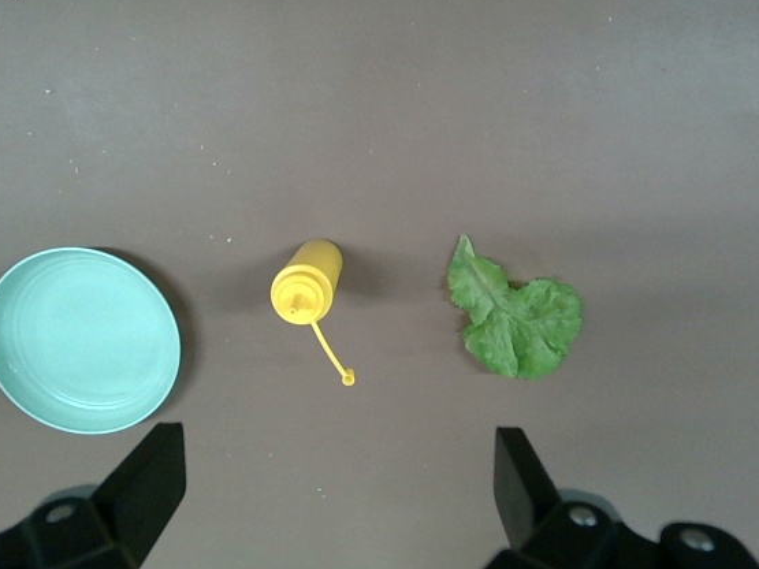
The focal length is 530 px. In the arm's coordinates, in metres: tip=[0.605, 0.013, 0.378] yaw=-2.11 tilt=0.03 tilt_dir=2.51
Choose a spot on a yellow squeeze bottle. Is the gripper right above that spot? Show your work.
Yellow squeeze bottle: pixel (304, 285)
Going straight down, the gripper lands at: (366, 249)
Offset right in the image ≈ -0.043 m
Offset up in the image ≈ -0.004 m
Image right, in the arm's axes = (cos(yaw), sin(yaw)) = (cos(-2.11), sin(-2.11)) = (-0.513, -0.858)
Image up, in the arm's axes = (-sin(yaw), cos(yaw)) = (0.858, -0.513)
Move = offset right × image right + offset up × image up = -0.043 × (-0.513, -0.858) + (-0.004) × (0.858, -0.513) = (0.019, 0.039) m
Target = tip + move = (0.605, 0.013) + (0.019, 0.039) = (0.624, 0.052) m
Length of the move = √(0.019² + 0.039²) = 0.043 m
Lined up (within 0.02 m)? 0.043 ≥ 0.02, so no
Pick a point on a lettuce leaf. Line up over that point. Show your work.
Lettuce leaf: pixel (520, 333)
Going straight down, the gripper lands at: (366, 249)
Offset right in the image ≈ 0.159 m
Offset up in the image ≈ -0.090 m
Image right, in the arm's axes = (cos(yaw), sin(yaw)) = (cos(-2.11), sin(-2.11)) = (-0.513, -0.858)
Image up, in the arm's axes = (-sin(yaw), cos(yaw)) = (0.858, -0.513)
Move = offset right × image right + offset up × image up = 0.159 × (-0.513, -0.858) + (-0.090) × (0.858, -0.513) = (-0.159, -0.090) m
Target = tip + move = (0.605, 0.013) + (-0.159, -0.090) = (0.446, -0.077) m
Length of the move = √((-0.159)² + (-0.090)²) = 0.183 m
Already lined up (within 0.02 m)? 0.183 ≥ 0.02, so no
